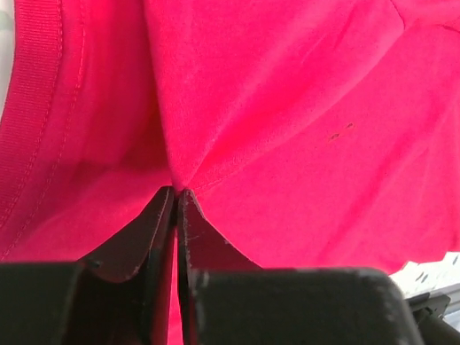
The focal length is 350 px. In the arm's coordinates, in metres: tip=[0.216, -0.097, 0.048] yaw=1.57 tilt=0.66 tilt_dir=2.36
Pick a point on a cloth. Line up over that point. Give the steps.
Cloth: at (275, 69)
Where the gripper would land: (144, 160)
Offset right in the image ≈ 0.077 m
Offset up in the image ≈ 0.040 m
Image right, in the arm's axes = (cos(yaw), sin(yaw)) = (cos(1.57), sin(1.57)) = (0.001, 1.000)
Image up, in the arm's axes = (-sin(yaw), cos(yaw)) = (-1.000, 0.001)
Move = offset right × image right + offset up × image up = 0.077 × (0.001, 1.000) + 0.040 × (-1.000, 0.001) = (-0.040, 0.077) m
Target = tip + move = (0.216, -0.097) + (-0.040, 0.077) = (0.176, -0.020) m
Distance to move = √((-0.040)² + 0.077²) = 0.087 m
Lined up before the move (within 0.02 m)? 0.087 ≥ 0.02, so no
